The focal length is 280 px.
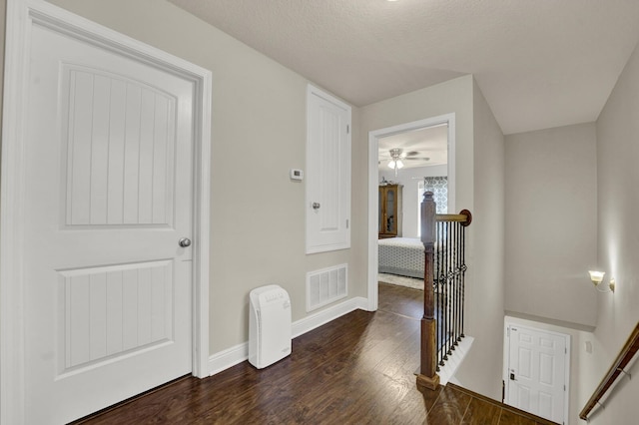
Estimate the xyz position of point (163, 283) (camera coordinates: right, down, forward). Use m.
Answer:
(-0.97, 0.44, 1.77)

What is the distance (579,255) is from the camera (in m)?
4.00

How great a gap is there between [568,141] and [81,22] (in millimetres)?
5528

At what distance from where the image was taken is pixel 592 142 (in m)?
3.97

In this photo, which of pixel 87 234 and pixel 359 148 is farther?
pixel 359 148

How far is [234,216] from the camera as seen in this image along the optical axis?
206 cm

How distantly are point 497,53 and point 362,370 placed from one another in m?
2.61

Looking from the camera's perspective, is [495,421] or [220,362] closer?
[495,421]

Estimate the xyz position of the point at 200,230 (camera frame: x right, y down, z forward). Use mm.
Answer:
(-783, 121, 1860)

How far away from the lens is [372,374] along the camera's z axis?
1.97m

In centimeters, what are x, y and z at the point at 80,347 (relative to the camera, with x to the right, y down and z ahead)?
(-124, 70, 148)

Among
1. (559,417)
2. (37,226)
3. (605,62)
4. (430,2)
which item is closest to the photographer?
(37,226)

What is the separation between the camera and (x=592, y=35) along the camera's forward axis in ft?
6.53

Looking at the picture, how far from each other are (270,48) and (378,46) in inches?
32.7

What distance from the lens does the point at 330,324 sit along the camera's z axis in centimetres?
281

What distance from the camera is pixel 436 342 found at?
6.47ft

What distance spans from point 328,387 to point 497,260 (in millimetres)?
3188

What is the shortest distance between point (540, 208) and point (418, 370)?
12.2ft

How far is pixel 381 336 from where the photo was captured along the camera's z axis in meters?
2.57

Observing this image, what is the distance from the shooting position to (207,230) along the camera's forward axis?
1880mm

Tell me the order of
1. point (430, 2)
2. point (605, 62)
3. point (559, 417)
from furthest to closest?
point (559, 417)
point (605, 62)
point (430, 2)

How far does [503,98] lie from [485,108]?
228mm

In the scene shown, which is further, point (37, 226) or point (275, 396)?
point (275, 396)
